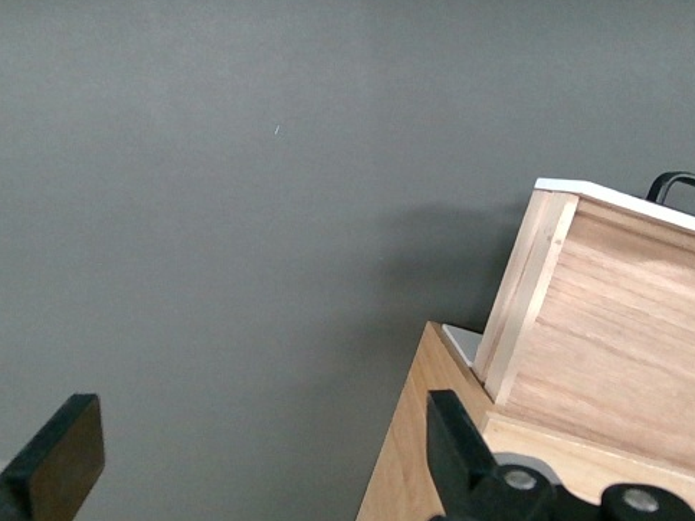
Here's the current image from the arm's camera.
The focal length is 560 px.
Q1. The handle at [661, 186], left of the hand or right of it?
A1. right

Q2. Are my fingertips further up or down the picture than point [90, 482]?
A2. up

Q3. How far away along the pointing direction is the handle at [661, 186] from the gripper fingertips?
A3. about 265 millimeters

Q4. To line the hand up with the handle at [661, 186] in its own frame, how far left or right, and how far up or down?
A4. 284 millimeters right and 63 millimeters up

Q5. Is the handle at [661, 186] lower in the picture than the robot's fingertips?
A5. no

